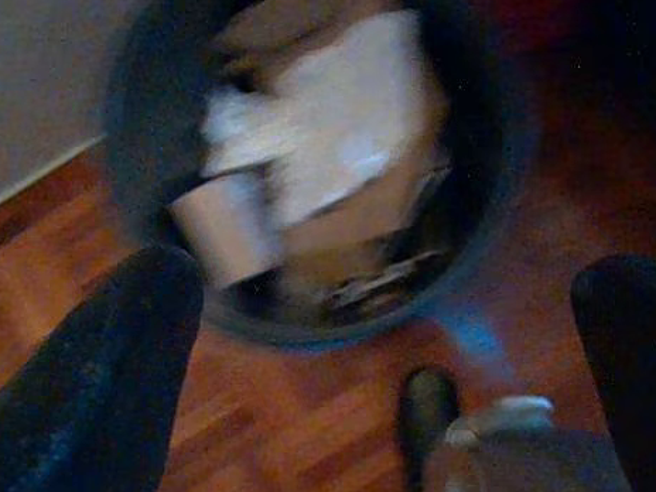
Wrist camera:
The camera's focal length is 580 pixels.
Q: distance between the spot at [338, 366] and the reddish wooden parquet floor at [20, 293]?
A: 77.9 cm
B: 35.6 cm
B
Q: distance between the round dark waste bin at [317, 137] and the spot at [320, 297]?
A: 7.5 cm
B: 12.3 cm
B
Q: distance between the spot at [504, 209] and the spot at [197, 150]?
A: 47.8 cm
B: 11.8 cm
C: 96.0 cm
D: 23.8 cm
D
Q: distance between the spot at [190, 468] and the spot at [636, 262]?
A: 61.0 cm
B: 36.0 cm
A
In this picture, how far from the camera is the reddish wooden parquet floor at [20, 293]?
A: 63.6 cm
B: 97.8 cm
A
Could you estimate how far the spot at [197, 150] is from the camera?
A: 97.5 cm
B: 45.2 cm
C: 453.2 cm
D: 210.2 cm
B
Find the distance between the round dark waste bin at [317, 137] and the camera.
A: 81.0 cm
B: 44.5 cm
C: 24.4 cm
B
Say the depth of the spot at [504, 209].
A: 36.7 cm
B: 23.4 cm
A
